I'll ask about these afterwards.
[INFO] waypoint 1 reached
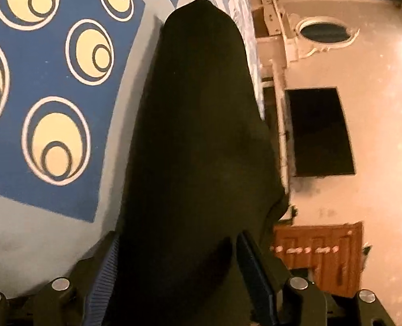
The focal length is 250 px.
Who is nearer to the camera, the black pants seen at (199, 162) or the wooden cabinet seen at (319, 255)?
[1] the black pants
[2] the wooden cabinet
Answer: [1]
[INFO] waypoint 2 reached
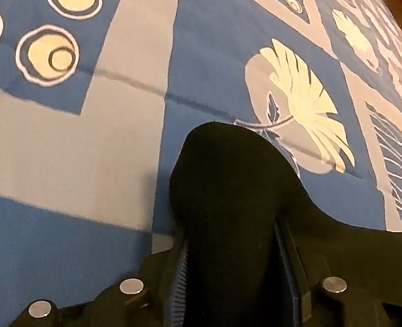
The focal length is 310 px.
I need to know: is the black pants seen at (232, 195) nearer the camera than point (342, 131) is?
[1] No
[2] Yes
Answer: [2]
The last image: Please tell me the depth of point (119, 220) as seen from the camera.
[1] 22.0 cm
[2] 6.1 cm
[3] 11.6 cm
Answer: [3]
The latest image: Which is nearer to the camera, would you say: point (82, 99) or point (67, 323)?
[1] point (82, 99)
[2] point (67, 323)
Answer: [2]
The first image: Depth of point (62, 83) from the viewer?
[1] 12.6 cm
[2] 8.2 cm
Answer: [2]
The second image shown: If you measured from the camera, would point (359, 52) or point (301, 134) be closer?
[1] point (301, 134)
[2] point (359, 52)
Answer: [1]
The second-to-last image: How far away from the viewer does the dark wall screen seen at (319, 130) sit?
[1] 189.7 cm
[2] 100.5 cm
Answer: [1]
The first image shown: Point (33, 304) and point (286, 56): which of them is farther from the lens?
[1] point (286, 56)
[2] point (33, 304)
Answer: [1]
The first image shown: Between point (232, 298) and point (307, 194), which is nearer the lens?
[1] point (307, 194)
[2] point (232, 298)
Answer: [2]
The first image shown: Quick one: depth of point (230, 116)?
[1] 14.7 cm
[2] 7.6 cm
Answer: [1]
